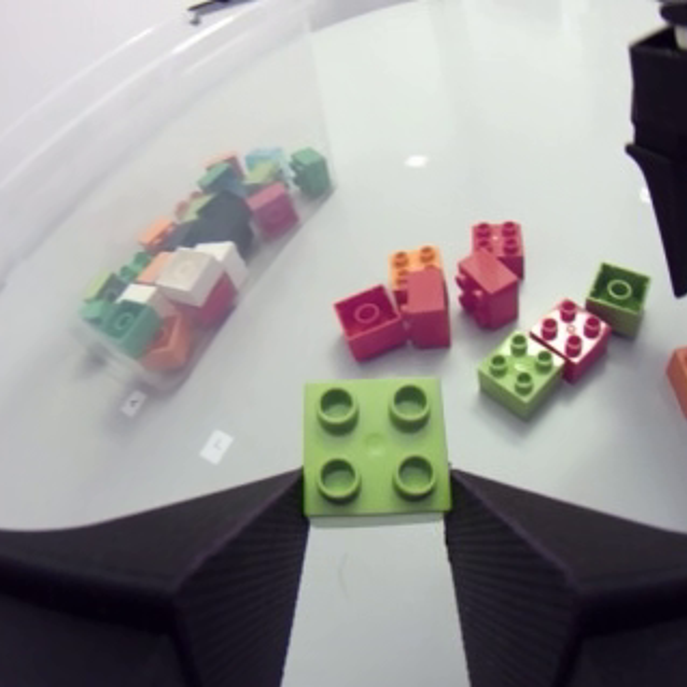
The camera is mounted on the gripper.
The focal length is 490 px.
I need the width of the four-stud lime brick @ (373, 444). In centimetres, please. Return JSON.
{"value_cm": 3.0}

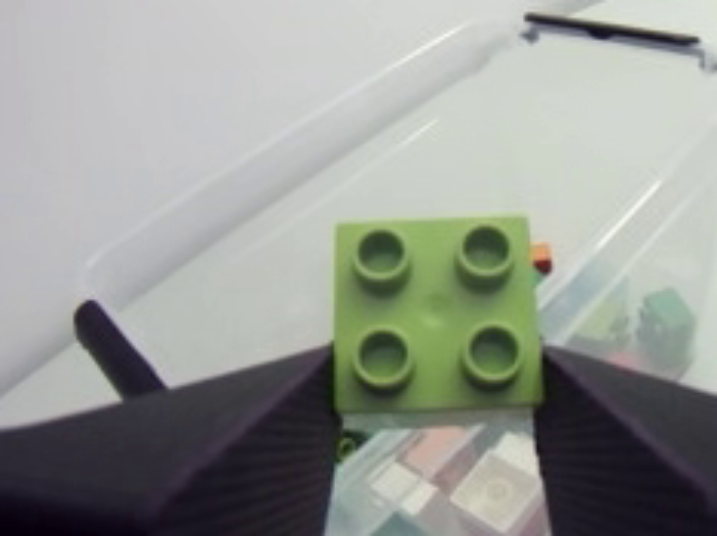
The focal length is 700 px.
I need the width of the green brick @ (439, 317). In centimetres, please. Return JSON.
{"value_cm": 3.1}

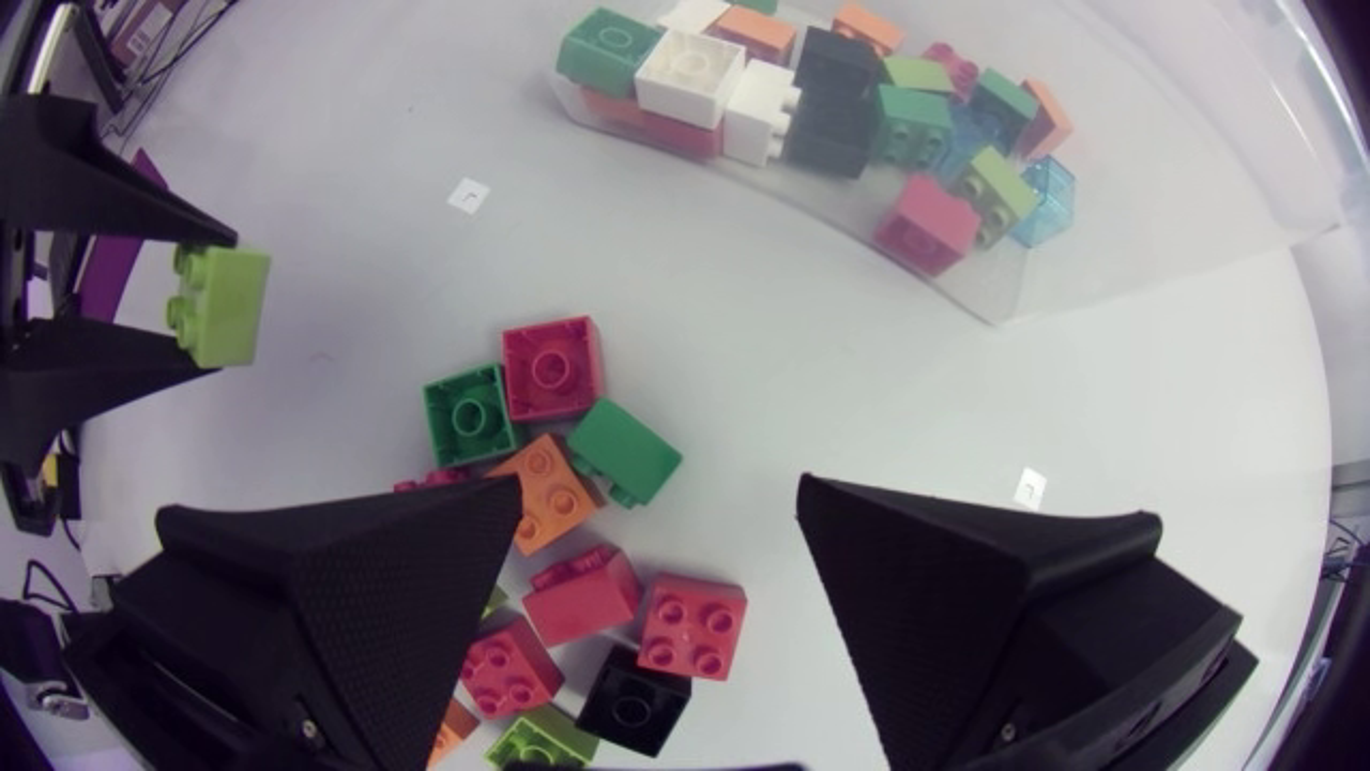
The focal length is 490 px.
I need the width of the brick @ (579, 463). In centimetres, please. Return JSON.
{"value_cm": 2.1}

